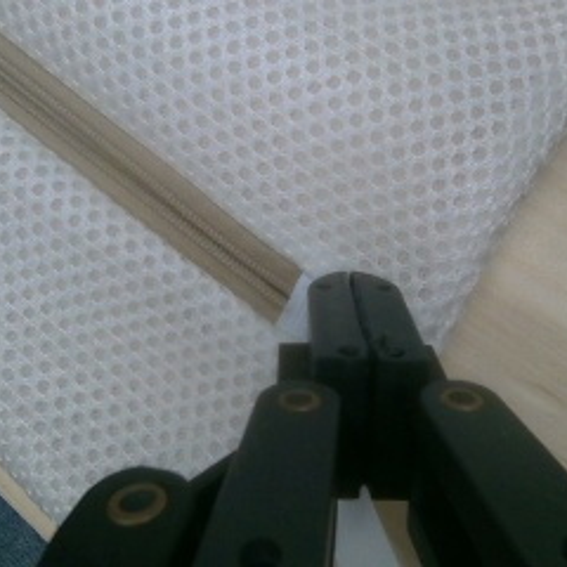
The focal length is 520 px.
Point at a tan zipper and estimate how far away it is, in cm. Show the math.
Location: (116, 161)
Endpoints: (73, 165), (108, 120)
Size in the image = sqrt((108 - 73)^2 + (165 - 120)^2) = 57 px
Real size ≈ 1.4 cm
Distance = focal length * real size / size in the image = 520 * 1.4 / 57 = 12.8 cm
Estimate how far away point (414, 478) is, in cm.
6.8
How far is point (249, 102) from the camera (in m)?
0.120
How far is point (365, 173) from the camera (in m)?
0.108
